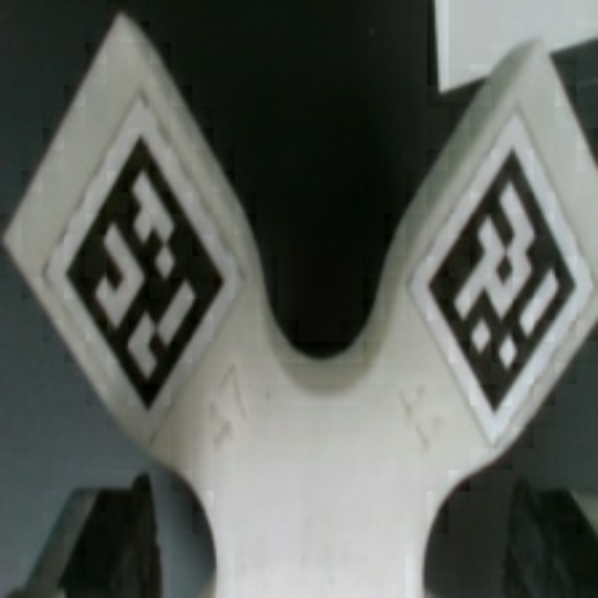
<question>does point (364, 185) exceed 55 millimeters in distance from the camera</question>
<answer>Yep.</answer>
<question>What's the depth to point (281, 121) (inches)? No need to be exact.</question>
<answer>Around 4 inches.</answer>
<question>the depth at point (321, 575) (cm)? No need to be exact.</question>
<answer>Estimated at 8 centimeters.</answer>
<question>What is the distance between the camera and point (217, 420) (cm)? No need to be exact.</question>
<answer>About 8 centimeters.</answer>
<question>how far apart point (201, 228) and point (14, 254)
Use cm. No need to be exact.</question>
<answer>~3 centimeters</answer>
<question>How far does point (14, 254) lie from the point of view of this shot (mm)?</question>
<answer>I'd say 73 millimeters.</answer>
